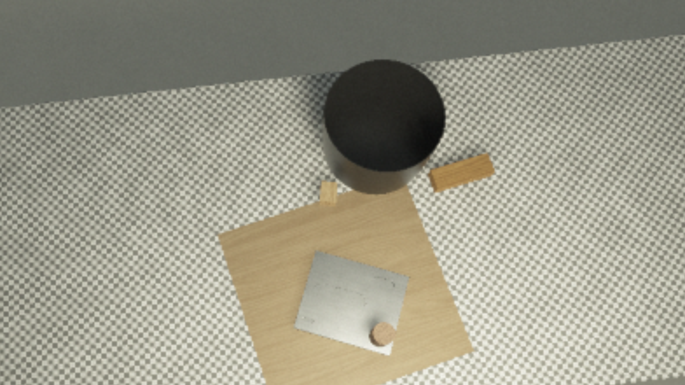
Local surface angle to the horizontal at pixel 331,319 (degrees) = 0
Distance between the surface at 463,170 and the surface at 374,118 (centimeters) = 18
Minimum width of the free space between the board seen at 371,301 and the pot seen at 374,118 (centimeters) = 12
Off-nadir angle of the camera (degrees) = 19
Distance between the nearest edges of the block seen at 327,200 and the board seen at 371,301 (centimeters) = 8
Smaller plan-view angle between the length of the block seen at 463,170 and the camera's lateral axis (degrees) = 19
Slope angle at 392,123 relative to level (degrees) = 0
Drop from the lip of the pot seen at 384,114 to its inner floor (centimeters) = 12
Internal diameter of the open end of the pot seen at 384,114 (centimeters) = 19
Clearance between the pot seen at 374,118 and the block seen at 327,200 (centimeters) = 1
